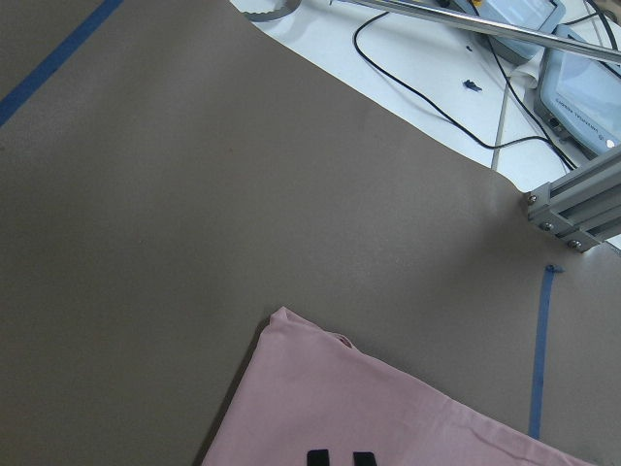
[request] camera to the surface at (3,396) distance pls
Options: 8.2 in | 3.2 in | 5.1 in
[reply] 8.2 in
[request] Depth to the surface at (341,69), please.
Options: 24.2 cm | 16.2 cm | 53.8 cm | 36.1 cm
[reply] 53.8 cm
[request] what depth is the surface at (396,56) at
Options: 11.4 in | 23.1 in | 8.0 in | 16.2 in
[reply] 23.1 in
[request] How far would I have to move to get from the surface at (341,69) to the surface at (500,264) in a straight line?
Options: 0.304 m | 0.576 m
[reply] 0.304 m
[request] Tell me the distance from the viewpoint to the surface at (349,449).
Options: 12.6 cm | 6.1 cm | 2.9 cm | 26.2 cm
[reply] 26.2 cm
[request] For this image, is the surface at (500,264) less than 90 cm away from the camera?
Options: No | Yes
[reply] Yes
